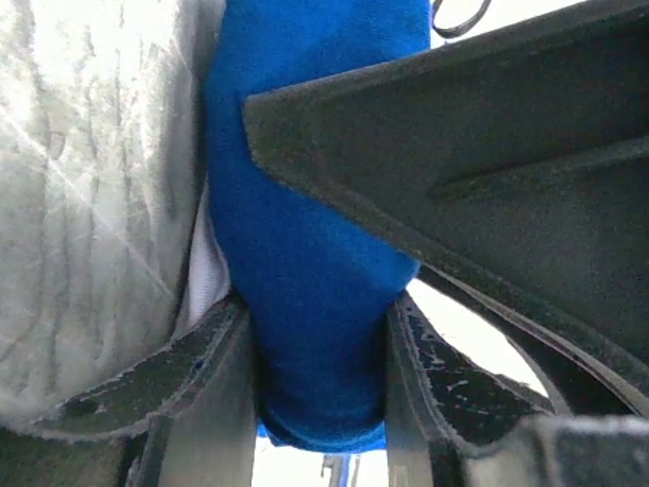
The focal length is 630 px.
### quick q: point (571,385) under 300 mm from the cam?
Yes.

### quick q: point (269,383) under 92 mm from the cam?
No.

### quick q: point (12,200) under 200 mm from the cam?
Yes.

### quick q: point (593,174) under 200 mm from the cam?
Yes.

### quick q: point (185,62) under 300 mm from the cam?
Yes.

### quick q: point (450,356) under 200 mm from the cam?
Yes.

